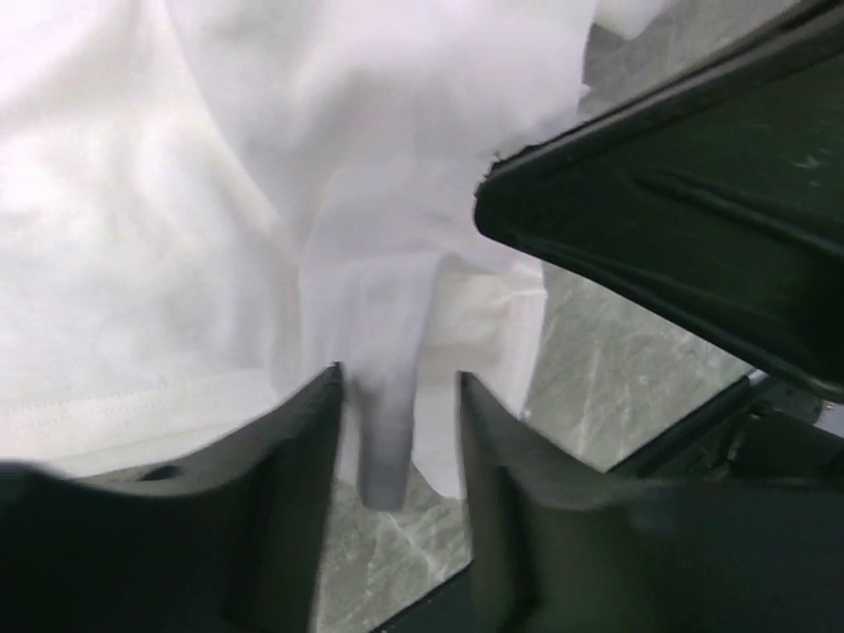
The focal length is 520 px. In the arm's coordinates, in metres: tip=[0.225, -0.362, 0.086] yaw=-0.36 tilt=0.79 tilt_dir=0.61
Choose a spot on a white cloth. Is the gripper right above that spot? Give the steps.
White cloth: pixel (239, 178)
Spot straight below the gripper: (385, 370)
Gap right in the picture ≈ -0.028 m
Gap up in the picture ≈ 0.057 m
Picture right, in the arm's axes = (cos(yaw), sin(yaw)) = (cos(-0.36), sin(-0.36)) = (0.936, -0.352)
Picture up, in the arm's axes = (-sin(yaw), cos(yaw)) = (0.352, 0.936)
Move = gap right × picture right + gap up × picture up = -0.028 × (0.936, -0.352) + 0.057 × (0.352, 0.936) = (-0.006, 0.063) m
New position = tip + move = (0.225, -0.362) + (-0.006, 0.063) = (0.219, -0.299) m
Distance to move = √((-0.006)² + 0.063²) = 0.063 m
Lined up (within 0.02 m)? 0.063 ≥ 0.02, so no
